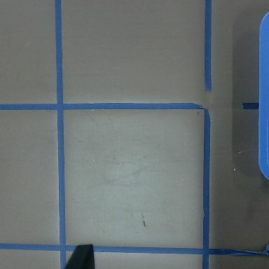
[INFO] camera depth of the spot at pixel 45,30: 22 inches
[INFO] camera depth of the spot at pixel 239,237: 21 inches
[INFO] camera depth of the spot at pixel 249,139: 20 inches
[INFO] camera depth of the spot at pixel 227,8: 20 inches
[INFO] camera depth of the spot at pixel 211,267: 21 inches
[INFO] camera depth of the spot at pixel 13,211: 23 inches
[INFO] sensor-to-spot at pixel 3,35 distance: 22 inches
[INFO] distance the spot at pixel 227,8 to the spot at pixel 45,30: 12 inches
